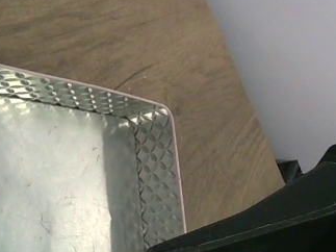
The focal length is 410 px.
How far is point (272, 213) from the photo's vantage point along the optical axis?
0.125 m

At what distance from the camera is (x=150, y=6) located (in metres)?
0.435

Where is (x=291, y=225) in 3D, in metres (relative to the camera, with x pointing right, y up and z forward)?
(0.037, -0.030, 0.122)

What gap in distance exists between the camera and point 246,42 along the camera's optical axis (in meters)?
0.591

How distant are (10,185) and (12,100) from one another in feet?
0.192

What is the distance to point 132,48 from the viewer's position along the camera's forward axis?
0.395m

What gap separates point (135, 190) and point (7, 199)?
11.9 cm

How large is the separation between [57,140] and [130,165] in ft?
0.246

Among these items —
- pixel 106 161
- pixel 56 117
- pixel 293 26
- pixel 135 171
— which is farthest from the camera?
pixel 293 26

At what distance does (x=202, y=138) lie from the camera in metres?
0.454

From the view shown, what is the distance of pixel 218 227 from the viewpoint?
119 millimetres

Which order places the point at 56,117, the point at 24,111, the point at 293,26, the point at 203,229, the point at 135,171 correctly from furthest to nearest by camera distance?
the point at 293,26, the point at 135,171, the point at 56,117, the point at 24,111, the point at 203,229

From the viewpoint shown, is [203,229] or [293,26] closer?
[203,229]

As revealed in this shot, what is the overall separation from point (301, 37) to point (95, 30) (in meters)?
0.313

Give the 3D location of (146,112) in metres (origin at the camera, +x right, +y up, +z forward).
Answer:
(-0.018, 0.012, 0.344)

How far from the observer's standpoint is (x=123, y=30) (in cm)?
39.2

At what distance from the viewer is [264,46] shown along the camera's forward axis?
58.2 cm

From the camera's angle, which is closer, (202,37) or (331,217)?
(331,217)

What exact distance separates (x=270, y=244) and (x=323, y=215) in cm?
1.9

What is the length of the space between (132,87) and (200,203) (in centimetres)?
14.0

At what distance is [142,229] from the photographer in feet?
1.135

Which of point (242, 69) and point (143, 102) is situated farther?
point (242, 69)

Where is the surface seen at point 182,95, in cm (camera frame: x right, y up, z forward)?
(1.6, 3.3, 44.2)
